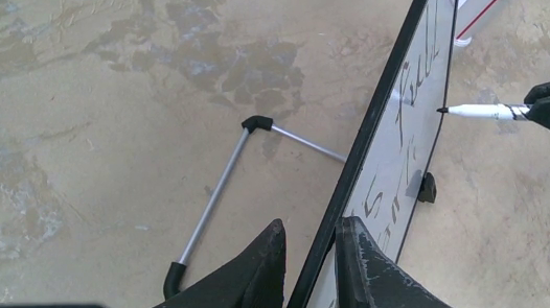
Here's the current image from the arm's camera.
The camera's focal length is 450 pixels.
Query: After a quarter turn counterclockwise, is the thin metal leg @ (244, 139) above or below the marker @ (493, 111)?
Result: below
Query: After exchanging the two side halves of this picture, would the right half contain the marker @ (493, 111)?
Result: no
